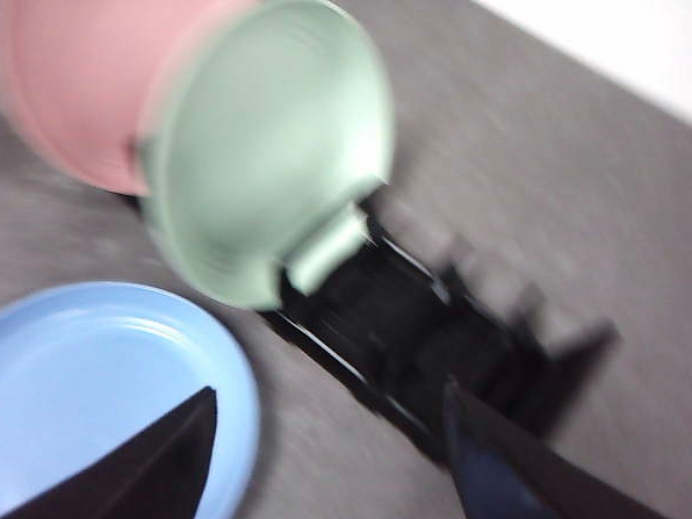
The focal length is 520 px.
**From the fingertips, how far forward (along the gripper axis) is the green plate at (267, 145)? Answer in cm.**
Approx. 25.2 centimetres

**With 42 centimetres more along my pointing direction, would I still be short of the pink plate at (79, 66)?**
Nope

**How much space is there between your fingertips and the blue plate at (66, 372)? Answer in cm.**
Approx. 28.7 centimetres

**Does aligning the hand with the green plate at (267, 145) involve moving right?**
Nope

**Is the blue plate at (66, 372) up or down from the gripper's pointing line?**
Down

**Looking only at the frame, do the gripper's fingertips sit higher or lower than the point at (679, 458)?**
Higher

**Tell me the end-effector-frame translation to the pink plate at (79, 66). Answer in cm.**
Left 17.3 centimetres, then up 7.6 centimetres, then forward 28.9 centimetres

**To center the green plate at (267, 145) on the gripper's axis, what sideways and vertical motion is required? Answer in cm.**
Left 4.2 centimetres, then up 2.8 centimetres

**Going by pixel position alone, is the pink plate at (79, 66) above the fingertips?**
Yep

